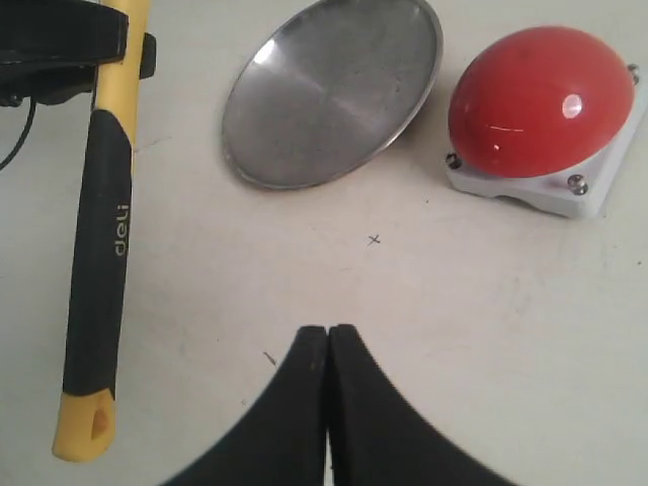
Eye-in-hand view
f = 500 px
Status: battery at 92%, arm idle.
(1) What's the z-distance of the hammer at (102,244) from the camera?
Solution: Approx. 22.1 centimetres.
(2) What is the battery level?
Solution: The battery is at 92%.
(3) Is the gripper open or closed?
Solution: Closed
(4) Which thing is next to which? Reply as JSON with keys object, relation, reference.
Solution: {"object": "metal plate", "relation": "next to", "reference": "red button"}
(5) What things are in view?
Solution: Hammer, metal plate, red button, gripper
